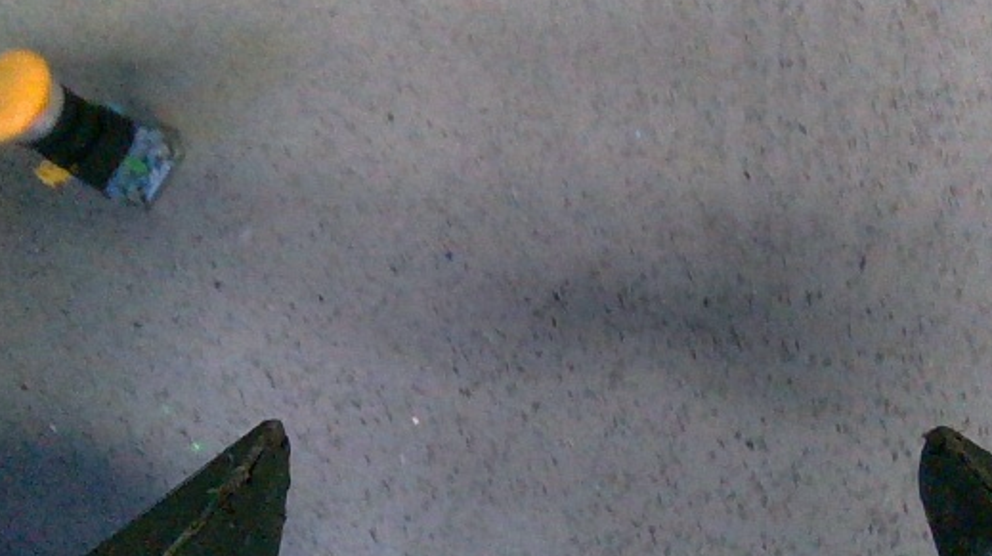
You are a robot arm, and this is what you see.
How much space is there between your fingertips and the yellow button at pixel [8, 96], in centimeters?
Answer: Around 29.5cm to the yellow button at pixel [8, 96].
